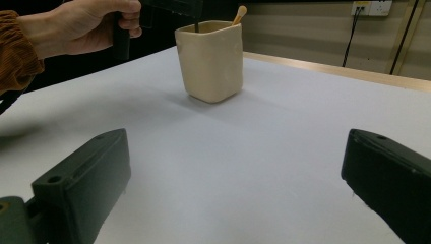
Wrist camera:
Input: Quick one: the cup seen at 211,61 nearer the lens than the spot at pixel 138,176?
Output: no
Input: Estimate depth: the spot at pixel 329,135. Use millimetres.
Output: 261 millimeters
Input: I need the actual distance from the spot at pixel 329,135 to the cup seen at 211,61, not the on-screen one. Use millimetres.
Output: 183 millimeters
